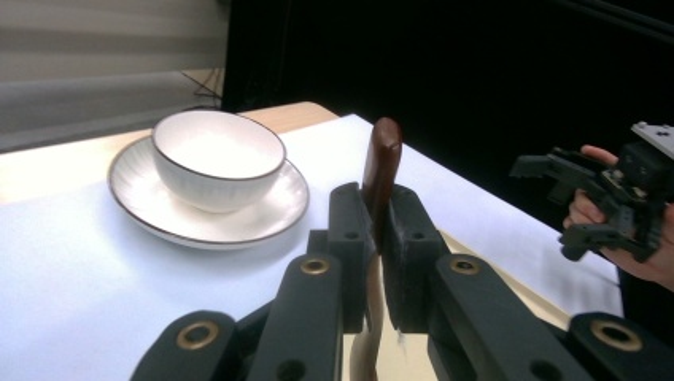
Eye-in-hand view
* **the bowl camera distance (cm):** 35.4
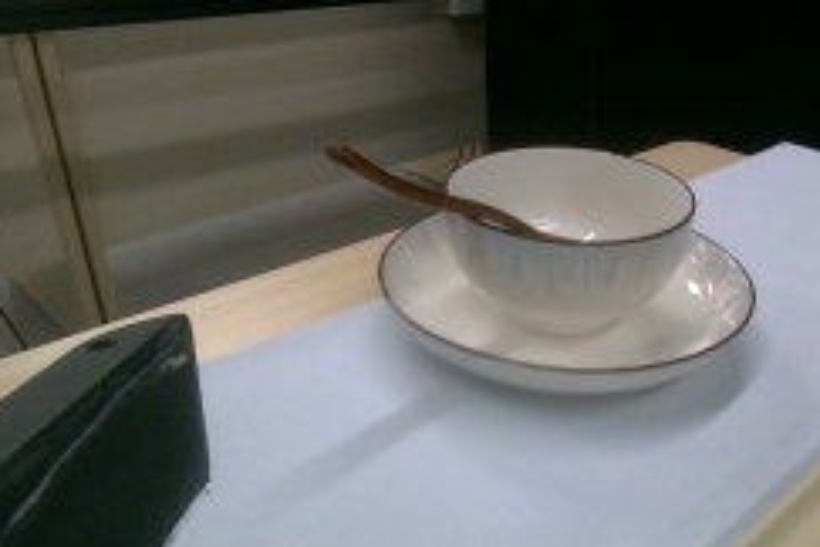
* **the bowl camera distance (cm):** 38.2
